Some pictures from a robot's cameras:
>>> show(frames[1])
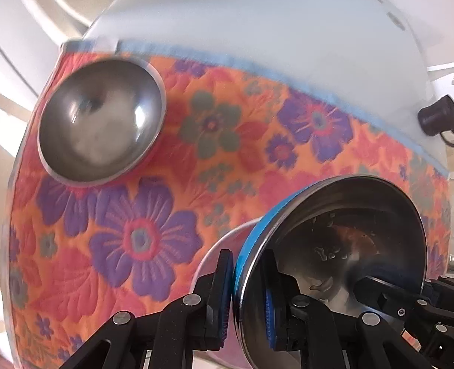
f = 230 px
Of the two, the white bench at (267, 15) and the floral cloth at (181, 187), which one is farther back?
white bench

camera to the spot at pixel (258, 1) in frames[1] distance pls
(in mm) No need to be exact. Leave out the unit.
321

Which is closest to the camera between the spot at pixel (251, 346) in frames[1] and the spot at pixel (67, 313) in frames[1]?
spot at pixel (251, 346) in frames[1]

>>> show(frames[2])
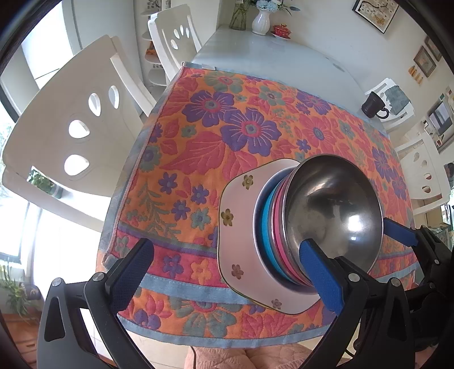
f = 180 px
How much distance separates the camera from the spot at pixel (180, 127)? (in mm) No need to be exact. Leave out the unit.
277

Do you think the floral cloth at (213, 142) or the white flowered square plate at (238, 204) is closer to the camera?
white flowered square plate

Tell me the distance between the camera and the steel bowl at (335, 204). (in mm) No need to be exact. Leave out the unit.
159

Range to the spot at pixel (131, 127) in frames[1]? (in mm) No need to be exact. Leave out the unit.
196

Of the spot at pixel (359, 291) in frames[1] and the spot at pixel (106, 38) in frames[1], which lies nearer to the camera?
spot at pixel (359, 291) in frames[1]

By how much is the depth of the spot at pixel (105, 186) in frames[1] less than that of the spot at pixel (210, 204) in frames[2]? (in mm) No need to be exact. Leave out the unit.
35

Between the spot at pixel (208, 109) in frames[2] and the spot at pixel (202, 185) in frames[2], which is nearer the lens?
spot at pixel (202, 185) in frames[2]

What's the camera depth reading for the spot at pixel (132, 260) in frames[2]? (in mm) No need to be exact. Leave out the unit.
80

